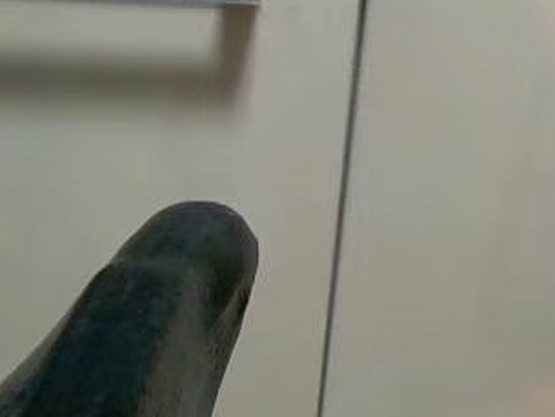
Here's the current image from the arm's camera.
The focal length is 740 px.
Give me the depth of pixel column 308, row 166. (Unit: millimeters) about 411 mm
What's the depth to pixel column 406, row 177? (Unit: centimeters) about 41.7 cm
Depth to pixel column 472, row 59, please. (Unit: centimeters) about 37.1 cm
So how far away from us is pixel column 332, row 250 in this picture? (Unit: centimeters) about 44.9 cm
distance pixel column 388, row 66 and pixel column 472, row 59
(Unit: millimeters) about 44 mm
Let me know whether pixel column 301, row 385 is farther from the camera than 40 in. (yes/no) no
